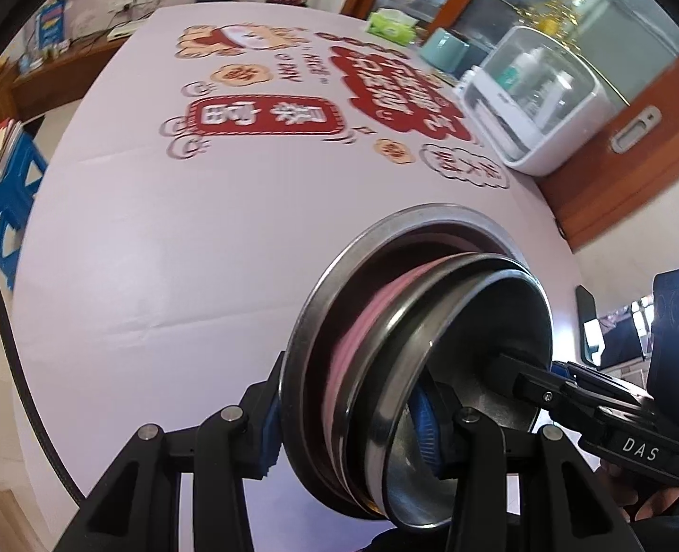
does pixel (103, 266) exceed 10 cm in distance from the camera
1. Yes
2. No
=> 1. Yes
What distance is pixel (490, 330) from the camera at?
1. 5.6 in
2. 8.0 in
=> 1. 5.6 in
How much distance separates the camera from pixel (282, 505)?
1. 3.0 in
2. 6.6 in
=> 2. 6.6 in
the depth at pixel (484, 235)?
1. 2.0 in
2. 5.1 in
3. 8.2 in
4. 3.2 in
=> 2. 5.1 in
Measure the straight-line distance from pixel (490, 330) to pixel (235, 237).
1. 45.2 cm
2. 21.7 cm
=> 2. 21.7 cm
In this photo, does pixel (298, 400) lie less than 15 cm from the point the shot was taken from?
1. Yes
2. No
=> 1. Yes
